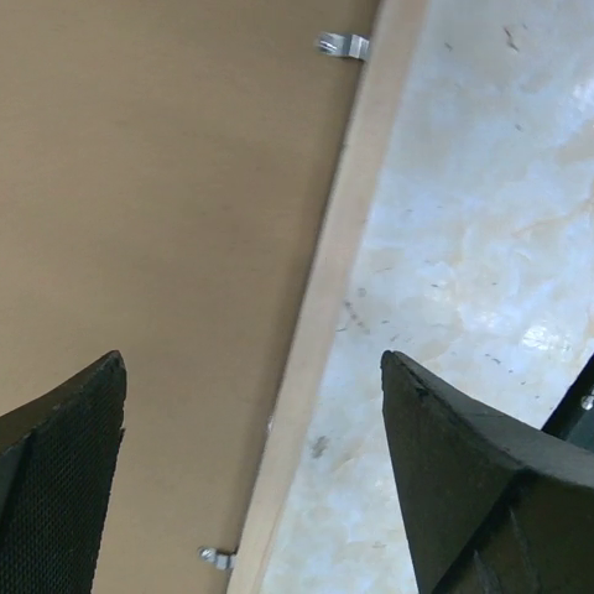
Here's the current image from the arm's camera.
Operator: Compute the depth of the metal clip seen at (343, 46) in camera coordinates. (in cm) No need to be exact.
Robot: 20
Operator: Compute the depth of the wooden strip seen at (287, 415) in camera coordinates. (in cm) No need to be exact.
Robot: 24
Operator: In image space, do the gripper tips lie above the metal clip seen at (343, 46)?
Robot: no
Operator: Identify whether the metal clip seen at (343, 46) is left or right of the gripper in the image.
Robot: right
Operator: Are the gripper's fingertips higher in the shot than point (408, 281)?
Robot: no
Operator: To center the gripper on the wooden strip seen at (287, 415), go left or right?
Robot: right
